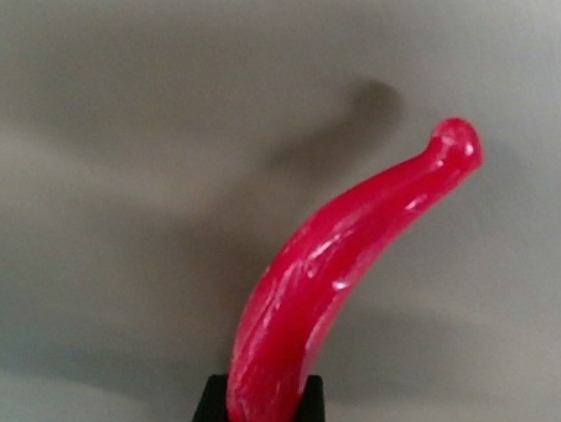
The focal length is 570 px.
how far apart the chili pepper located at x=331, y=277 and pixel x=125, y=323
Give it in millimeters. Digits only. 60
I'm wondering how far pixel x=413, y=226 is from pixel x=283, y=369. Give it in millimeters. Digits only. 48
Compute the depth of the chili pepper located at x=331, y=277 in camera coordinates. Give it in millimeters. Digits only. 126
Between pixel x=125, y=323 and pixel x=145, y=98, which is nearer the lens? pixel x=145, y=98
If you measured straight from pixel x=145, y=98 to pixel x=525, y=405 with a ruler, what would you get? Give it in millimeters. Digits only. 148
What depth would a depth sensor at the camera report for pixel x=525, y=405? Give it in millimeters. Digits only. 179
quick q: pixel x=283, y=369 under 54 mm from the cam? No
